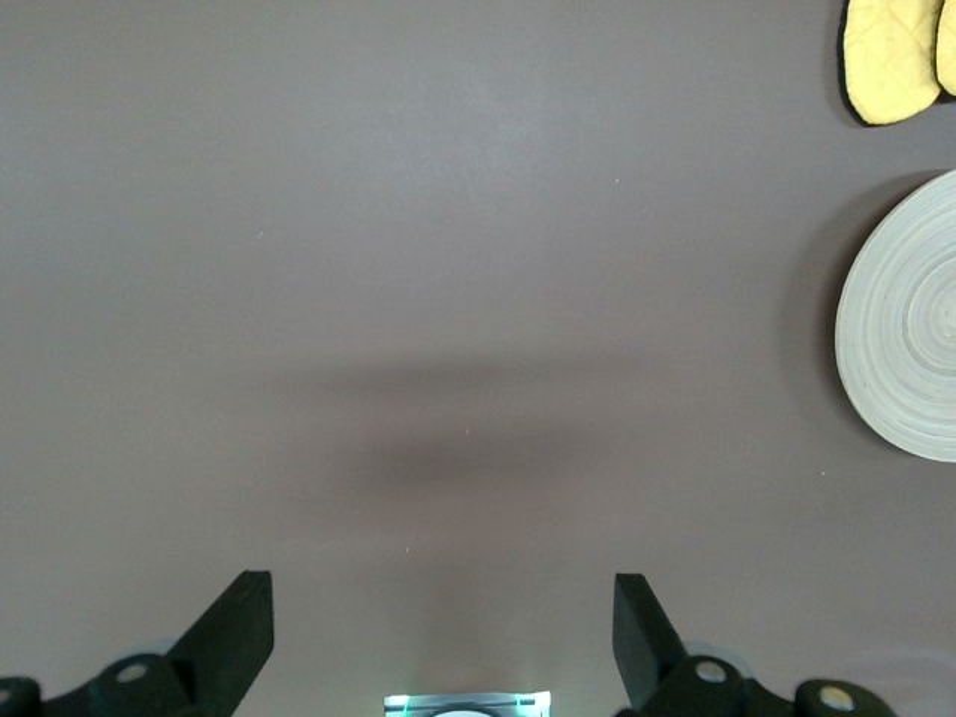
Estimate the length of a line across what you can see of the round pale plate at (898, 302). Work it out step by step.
Actual size ≈ 24.1 cm
Opposite edges: (896, 206), (896, 444)
Size in the image = 444 - 206 = 238 px
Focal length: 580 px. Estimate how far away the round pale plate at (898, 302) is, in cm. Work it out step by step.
Distance = focal length * actual size / size in the image = 580 * 24.1 / 238 = 58.7 cm
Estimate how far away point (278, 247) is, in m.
0.556
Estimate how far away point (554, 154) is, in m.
0.540
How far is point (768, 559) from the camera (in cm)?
64.2
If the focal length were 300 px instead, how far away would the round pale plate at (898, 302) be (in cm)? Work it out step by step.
Distance = focal length * actual size / size in the image = 300 * 24.1 / 238 = 30.4 cm
